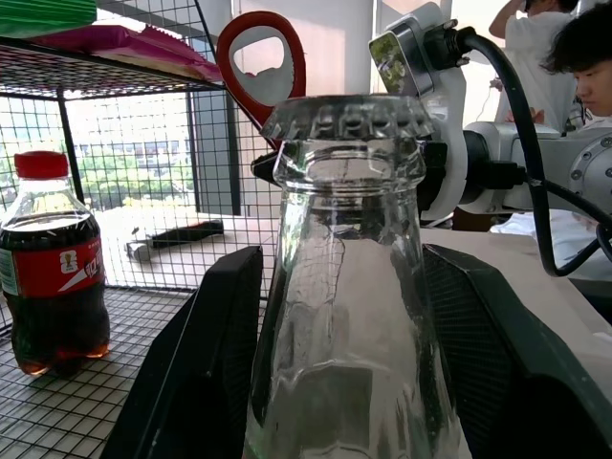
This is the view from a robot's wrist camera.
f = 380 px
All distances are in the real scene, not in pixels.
The segment joining point (396, 27) and point (487, 128) has a length of 8.8 cm.
Along the camera's viewing axis, point (141, 252) is 52.2 cm out.
From the viewpoint of this photo, point (450, 266) is 8.4 cm away.
